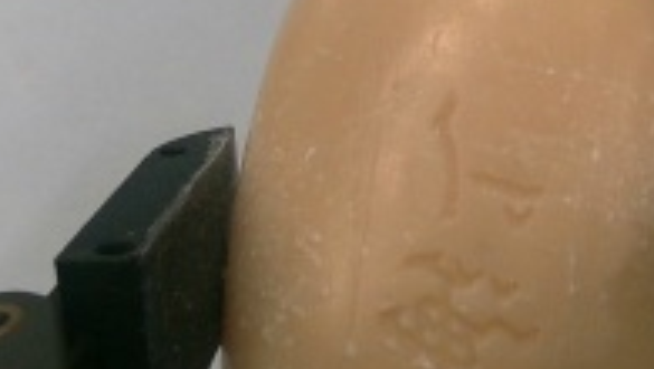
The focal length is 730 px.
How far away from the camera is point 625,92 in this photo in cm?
8.3

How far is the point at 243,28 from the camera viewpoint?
0.665 feet

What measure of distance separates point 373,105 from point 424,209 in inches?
0.54

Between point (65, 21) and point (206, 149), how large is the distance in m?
0.13

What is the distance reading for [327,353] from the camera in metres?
0.08

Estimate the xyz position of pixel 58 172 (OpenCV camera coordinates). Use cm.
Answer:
(-6.9, -0.3, 20.0)

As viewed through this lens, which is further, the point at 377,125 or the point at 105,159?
the point at 105,159

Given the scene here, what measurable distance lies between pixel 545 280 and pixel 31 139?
16.3 cm

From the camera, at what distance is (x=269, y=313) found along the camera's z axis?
0.09 metres

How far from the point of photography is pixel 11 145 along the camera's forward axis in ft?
0.67

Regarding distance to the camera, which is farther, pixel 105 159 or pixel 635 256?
pixel 105 159

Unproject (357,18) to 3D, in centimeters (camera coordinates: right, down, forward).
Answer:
(0.4, -2.0, 8.9)

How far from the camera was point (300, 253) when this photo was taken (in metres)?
0.08

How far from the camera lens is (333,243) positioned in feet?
0.27

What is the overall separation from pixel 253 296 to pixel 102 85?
0.436 ft

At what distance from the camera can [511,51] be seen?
83mm

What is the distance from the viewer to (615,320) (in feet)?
0.26

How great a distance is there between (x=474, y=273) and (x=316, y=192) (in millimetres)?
20

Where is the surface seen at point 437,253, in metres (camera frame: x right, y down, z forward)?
(0.012, 0.008, 0.078)
